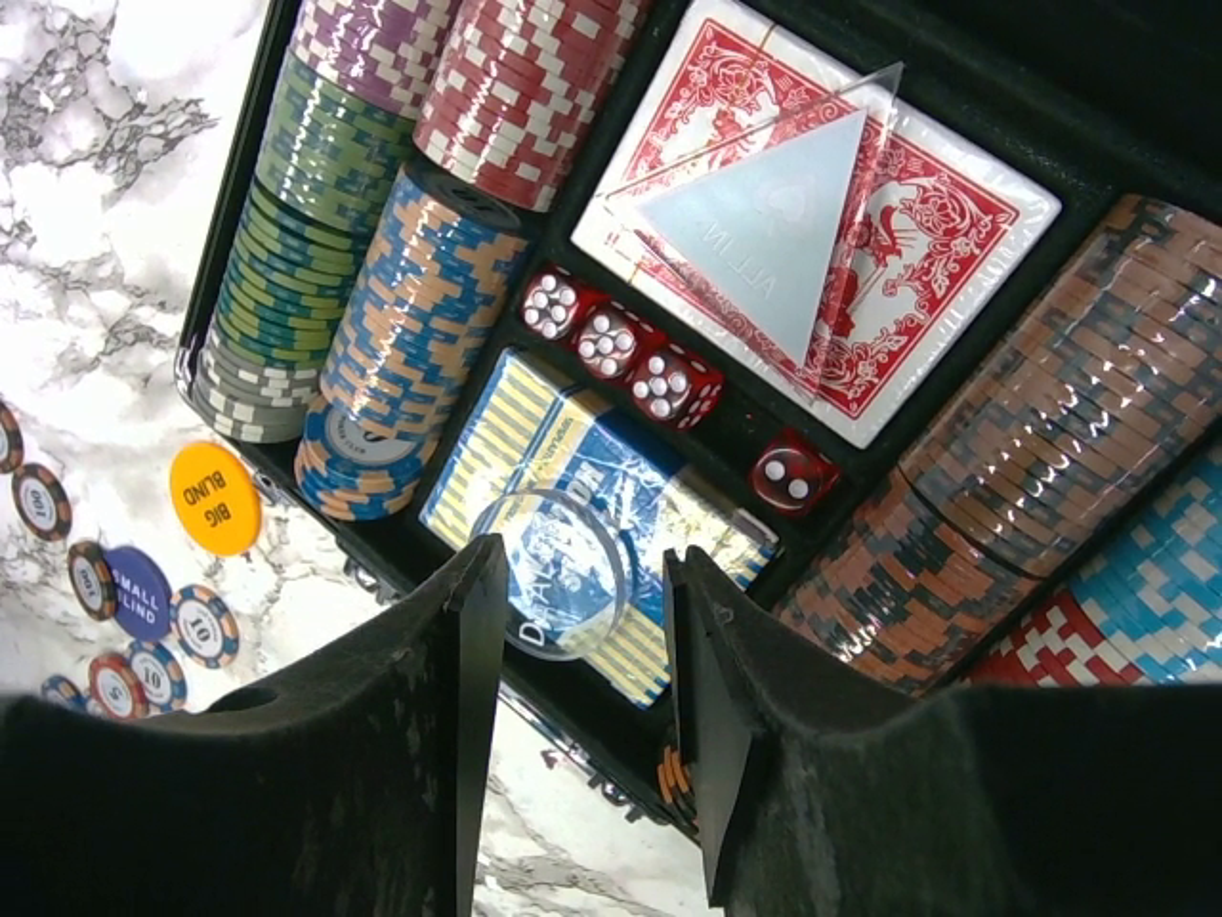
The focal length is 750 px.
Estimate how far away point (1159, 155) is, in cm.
12.6
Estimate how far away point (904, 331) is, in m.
0.166
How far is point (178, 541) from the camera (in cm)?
33.2
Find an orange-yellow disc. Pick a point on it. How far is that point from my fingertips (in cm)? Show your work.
Where the fingertips would meet: at (587, 562), depth ≈ 14.9 cm
Orange-yellow disc: at (218, 507), depth ≈ 30.9 cm
Ahead = object depth − fingertip depth = 30.9 − 14.9 = 16.0 cm
Right of the fingertips ≈ -16.0 cm
Down from the fingertips ≈ -0.1 cm
Straight-line distance = √(ahead² + right² + down²) = √(16.0² + (-16.0)² + (-0.1)²) = 22.6 cm
